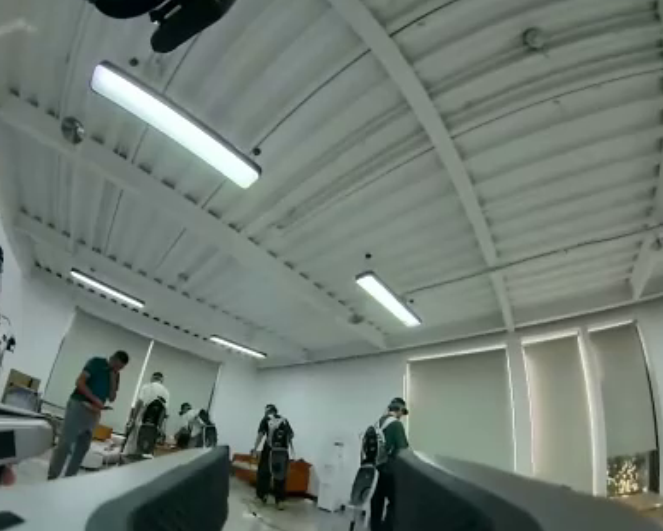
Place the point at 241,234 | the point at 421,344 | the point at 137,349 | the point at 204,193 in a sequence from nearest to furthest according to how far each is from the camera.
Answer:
the point at 204,193
the point at 241,234
the point at 421,344
the point at 137,349

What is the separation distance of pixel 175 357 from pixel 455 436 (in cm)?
588.6

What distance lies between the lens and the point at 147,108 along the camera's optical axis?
4.112 ft

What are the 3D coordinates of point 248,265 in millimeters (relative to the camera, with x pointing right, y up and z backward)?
(-843, 17, -2593)

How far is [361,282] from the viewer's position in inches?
97.61

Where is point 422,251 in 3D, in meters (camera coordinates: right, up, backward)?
(0.912, 0.154, -2.585)

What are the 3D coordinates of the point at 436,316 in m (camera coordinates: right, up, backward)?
(1.537, -0.699, -3.607)

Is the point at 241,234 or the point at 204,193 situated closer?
the point at 204,193

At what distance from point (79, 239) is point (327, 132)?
350.0 cm

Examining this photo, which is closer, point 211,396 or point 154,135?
point 154,135

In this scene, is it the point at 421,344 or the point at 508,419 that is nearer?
the point at 508,419

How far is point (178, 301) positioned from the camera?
145.00 inches

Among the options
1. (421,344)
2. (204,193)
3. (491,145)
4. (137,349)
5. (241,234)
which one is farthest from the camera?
(137,349)

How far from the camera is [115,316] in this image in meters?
4.379

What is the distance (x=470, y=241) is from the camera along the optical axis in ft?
7.832

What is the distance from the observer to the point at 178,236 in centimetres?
266.7

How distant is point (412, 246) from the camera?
2538 mm

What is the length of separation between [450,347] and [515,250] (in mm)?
2117

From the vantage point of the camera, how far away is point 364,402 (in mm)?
4181

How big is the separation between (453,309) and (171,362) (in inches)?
228.96

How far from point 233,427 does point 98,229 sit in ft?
17.072

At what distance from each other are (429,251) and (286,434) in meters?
3.525

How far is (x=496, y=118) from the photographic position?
1.475 meters
